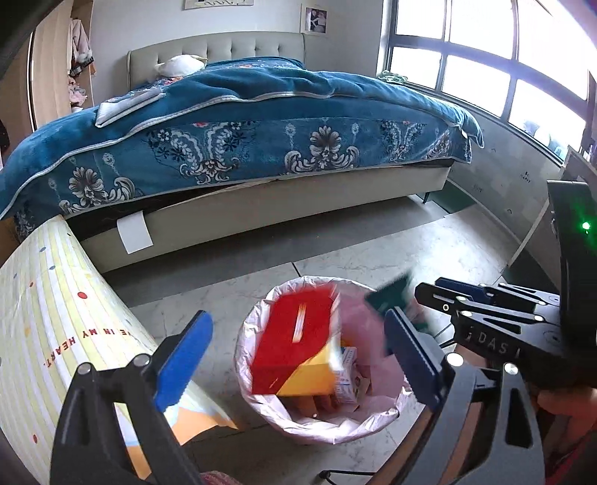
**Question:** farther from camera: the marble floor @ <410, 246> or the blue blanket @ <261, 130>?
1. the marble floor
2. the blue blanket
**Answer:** 1.

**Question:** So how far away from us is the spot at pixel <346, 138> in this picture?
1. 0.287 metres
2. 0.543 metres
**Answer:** 2.

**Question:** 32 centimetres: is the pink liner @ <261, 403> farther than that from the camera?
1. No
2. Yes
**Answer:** 1.

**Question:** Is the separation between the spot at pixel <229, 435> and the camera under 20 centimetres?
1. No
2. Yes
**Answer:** 1.

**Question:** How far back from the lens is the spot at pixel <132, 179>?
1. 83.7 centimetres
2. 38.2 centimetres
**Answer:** 2.

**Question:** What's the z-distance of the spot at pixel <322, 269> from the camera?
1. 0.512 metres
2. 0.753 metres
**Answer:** 2.

